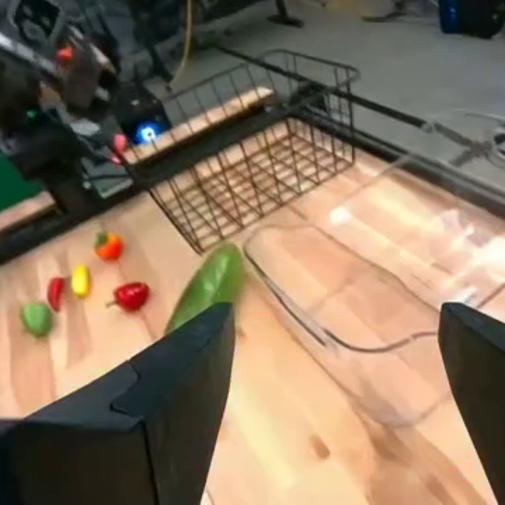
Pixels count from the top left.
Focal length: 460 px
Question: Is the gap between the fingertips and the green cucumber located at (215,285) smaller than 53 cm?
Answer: Yes

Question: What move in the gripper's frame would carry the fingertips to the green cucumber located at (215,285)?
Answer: Left by 9.8 cm, down by 12.8 cm and forward by 30.1 cm

